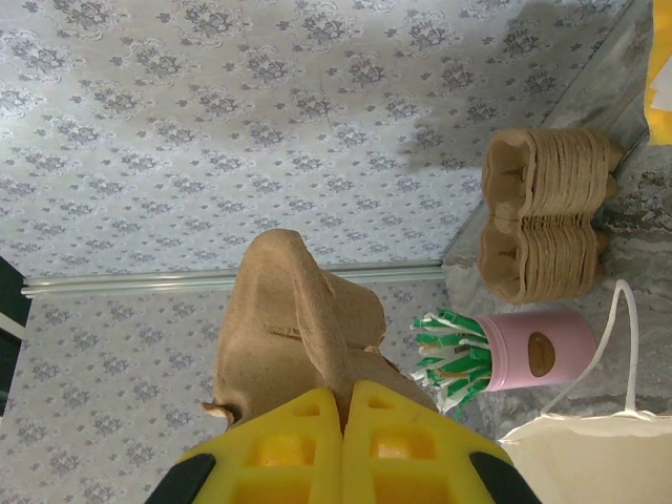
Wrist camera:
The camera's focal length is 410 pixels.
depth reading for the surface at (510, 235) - 55 centimeters
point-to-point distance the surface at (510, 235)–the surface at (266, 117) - 38 centimeters
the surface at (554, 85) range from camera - 60 centimeters
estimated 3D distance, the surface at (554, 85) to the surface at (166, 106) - 55 centimeters
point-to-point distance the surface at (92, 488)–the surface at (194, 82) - 73 centimeters
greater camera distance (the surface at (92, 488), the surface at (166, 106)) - the surface at (92, 488)
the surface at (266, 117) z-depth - 58 centimeters
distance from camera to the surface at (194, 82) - 52 centimeters
